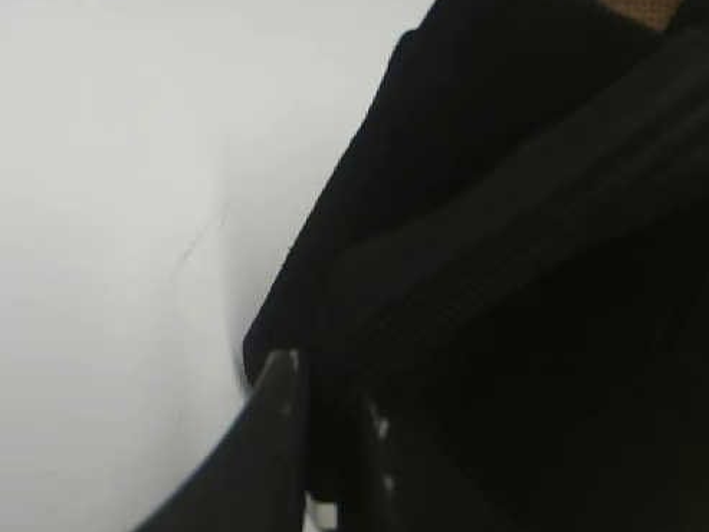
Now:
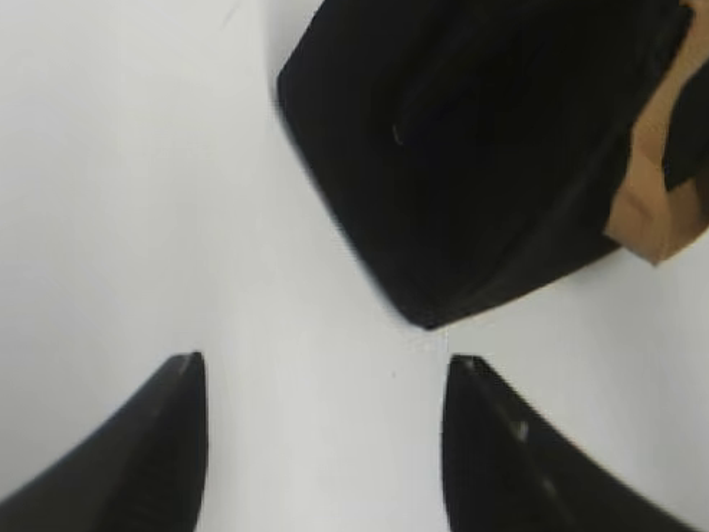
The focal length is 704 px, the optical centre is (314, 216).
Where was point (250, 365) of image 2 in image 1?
out of view
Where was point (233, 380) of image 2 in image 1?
out of view
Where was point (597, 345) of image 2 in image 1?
out of view
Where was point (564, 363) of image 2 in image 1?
out of view
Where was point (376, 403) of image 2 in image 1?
out of view
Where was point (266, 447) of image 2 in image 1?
out of view
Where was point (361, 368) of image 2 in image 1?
out of view
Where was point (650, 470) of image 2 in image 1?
out of view
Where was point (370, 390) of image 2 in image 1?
out of view
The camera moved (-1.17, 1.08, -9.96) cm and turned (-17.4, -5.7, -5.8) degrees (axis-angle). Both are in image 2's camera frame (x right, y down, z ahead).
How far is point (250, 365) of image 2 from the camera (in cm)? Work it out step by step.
Match in image 1: out of view, so can't triangulate
Estimated depth ≈ 31.0 cm
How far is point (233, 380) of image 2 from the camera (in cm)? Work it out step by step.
Match in image 1: out of view, so can't triangulate
Estimated depth ≈ 30.8 cm
